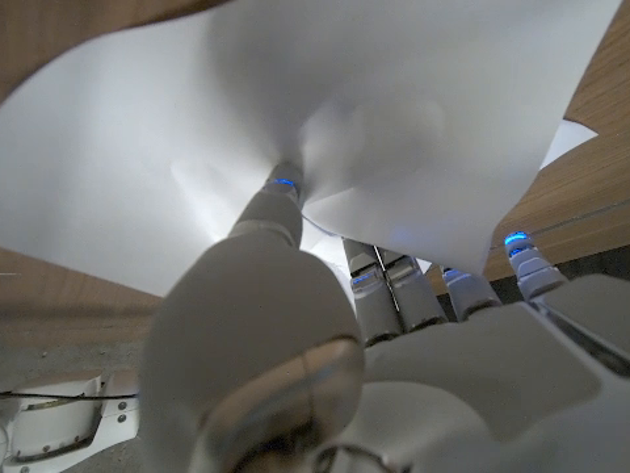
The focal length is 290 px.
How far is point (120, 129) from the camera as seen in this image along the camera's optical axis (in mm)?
136

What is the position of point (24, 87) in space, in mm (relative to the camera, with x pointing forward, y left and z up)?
(116, 97, 46)

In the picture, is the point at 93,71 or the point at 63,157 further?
the point at 63,157

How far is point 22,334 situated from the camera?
537mm

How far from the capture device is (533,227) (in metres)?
0.288

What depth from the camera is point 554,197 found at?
22.4cm

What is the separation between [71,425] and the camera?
356mm

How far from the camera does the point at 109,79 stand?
116 mm

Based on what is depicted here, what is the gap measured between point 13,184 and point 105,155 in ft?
0.179

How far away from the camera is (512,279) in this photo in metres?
0.605

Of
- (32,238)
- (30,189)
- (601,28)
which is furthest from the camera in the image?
(32,238)

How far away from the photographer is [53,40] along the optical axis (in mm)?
103

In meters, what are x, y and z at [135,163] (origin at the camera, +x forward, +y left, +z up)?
(0.152, 0.083, 0.031)

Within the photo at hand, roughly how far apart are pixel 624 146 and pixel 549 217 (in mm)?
116

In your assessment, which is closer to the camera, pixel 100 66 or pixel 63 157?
pixel 100 66

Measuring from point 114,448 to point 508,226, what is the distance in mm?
889

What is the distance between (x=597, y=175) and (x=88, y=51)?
297 mm

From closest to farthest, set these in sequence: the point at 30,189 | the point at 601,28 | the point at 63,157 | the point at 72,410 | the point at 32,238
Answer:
the point at 601,28 → the point at 63,157 → the point at 30,189 → the point at 32,238 → the point at 72,410

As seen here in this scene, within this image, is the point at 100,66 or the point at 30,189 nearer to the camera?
the point at 100,66

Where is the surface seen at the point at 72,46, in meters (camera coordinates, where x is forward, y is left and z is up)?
(0.105, 0.074, 0.054)

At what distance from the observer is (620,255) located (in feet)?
1.514

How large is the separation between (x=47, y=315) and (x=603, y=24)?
1.967 ft
